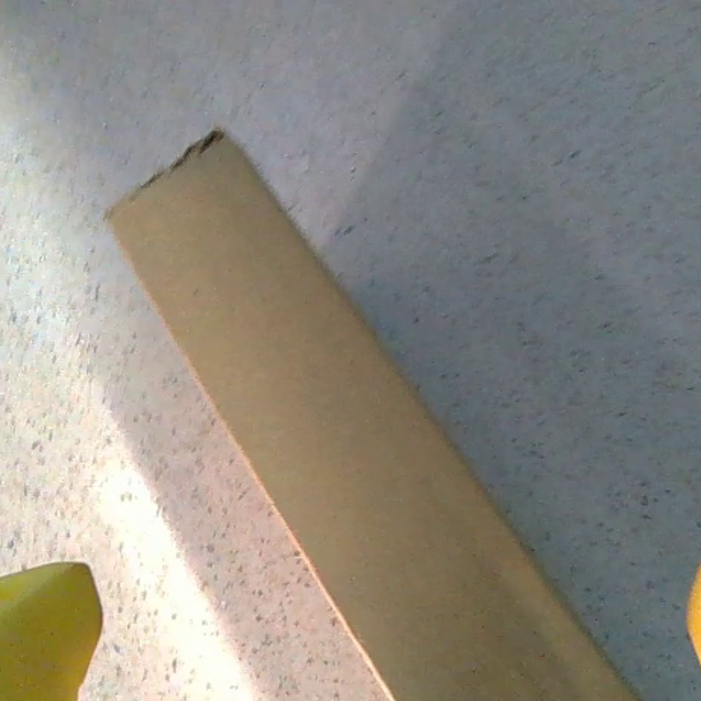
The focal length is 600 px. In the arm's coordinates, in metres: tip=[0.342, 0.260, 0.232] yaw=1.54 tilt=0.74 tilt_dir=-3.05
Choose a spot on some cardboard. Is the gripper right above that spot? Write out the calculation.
Cardboard: at (474, 644)
Spot straight below the gripper: (418, 569)
Offset right in the image ~ 0.014 m
Offset up in the image ~ -0.018 m
Image right, in the arm's axes = (cos(yaw), sin(yaw)) = (cos(1.54), sin(1.54)) = (0.031, 1.000)
Image up, in the arm's axes = (-sin(yaw), cos(yaw)) = (-1.000, 0.031)
Move = offset right * image right + offset up * image up = 0.014 * (0.031, 1.000) + (-0.018) * (-1.000, 0.031) = (0.018, 0.013) m
Goal = tip + move = (0.342, 0.260) + (0.018, 0.013) = (0.360, 0.273) m
Length of the move = sqrt(0.018**2 + 0.013**2) = 0.022 m
Lined up (within 0.02 m)? 0.022 >= 0.02, so no
